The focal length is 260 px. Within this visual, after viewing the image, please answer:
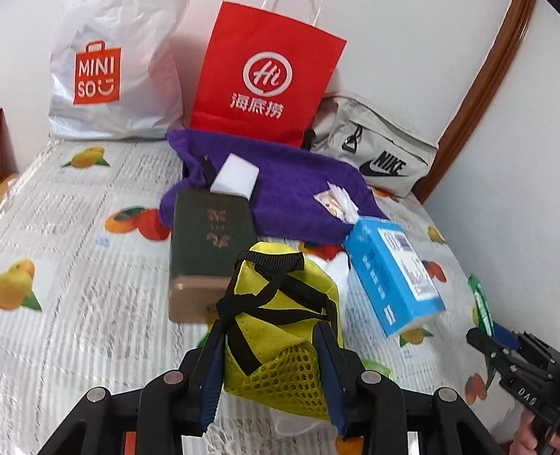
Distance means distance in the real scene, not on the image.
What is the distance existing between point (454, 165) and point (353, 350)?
2.417ft

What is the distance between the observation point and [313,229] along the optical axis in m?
0.344

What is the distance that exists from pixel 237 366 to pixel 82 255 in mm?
228

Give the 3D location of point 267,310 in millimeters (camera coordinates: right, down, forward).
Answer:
(-6, 40, 123)

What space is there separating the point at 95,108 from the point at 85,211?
18.0 cm

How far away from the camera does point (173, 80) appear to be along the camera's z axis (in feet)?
1.223

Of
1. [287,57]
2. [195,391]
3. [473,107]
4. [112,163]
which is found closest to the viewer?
[195,391]

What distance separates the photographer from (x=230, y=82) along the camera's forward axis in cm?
41.0

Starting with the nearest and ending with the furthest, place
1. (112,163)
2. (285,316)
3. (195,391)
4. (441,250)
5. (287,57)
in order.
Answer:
1. (195,391)
2. (285,316)
3. (112,163)
4. (287,57)
5. (441,250)

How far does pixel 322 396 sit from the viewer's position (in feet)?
0.290

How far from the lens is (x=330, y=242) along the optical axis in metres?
0.368

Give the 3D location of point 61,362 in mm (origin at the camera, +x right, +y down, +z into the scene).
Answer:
(-181, 104, 139)

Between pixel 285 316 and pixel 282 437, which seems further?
pixel 282 437

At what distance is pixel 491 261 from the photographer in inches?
21.60

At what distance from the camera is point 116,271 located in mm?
223

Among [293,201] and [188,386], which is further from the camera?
[293,201]

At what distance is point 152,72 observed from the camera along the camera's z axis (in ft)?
1.011

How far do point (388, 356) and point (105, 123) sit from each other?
0.528m

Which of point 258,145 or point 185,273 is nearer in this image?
point 185,273

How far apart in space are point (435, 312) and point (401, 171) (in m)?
0.396

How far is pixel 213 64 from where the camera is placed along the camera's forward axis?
0.383m

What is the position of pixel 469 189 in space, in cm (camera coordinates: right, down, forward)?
(57.0, -13.4, 64.4)

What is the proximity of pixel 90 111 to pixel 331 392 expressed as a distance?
0.459 meters
